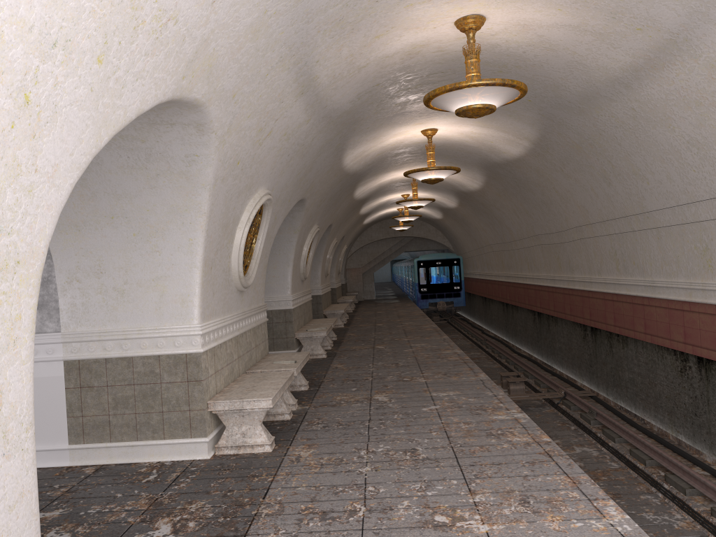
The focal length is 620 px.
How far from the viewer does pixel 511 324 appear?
19.3 meters

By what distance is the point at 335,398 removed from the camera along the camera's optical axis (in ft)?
26.2

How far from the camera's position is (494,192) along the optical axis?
600 inches

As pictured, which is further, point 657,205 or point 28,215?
point 657,205

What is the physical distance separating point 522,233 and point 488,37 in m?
9.66

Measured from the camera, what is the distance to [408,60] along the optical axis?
6.94m

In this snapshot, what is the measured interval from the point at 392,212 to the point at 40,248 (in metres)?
24.4

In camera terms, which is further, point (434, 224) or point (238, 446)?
point (434, 224)

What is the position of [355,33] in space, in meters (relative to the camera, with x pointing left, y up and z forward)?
(0.02, 2.10, 5.53)

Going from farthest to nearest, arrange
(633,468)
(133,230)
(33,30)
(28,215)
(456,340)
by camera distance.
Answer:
(456,340) > (633,468) > (133,230) > (28,215) > (33,30)

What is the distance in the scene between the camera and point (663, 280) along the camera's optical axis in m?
8.51

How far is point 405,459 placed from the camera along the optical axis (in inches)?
208

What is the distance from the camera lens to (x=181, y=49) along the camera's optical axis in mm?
3572

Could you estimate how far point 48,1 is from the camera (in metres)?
2.40

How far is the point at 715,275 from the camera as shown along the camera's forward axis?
7.21 m

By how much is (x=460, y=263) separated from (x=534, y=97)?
19283 millimetres

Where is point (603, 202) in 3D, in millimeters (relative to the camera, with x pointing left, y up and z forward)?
(-3888, 1045, 9808)

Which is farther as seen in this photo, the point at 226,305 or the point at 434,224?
the point at 434,224

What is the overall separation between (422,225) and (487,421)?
2411 cm

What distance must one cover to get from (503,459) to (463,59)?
4555 mm

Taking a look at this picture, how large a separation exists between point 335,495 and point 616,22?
15.7 feet

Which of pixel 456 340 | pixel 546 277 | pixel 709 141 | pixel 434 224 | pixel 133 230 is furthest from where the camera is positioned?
pixel 434 224

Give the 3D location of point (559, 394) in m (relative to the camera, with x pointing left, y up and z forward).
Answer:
(-3.75, -2.36, 11.58)
